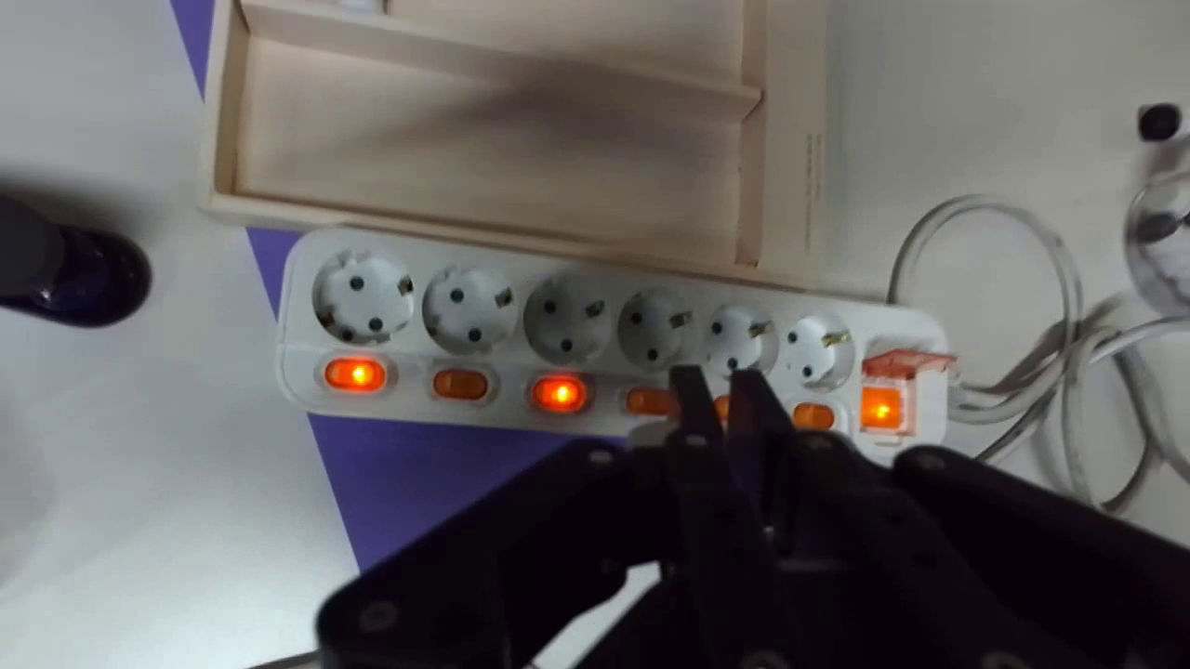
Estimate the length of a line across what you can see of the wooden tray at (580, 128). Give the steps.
Physical size ≈ 28.4 cm
Edges: (206, 123), (821, 143)
Apparent size = √((821 − 206)² + (143 − 123)²) = 615 px
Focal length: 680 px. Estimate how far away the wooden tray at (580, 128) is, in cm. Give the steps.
Distance from the camera = focal length × physical size ÷ apparent size = 680 × 28.4 ÷ 615 = 31.4 cm
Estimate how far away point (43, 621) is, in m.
0.27
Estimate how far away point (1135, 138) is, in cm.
46.6
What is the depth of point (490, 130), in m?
0.33
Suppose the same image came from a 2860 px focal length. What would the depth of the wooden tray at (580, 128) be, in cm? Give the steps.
Distance from the camera = focal length × physical size ÷ apparent size = 2860 × 28.4 ÷ 615 = 132.1 cm
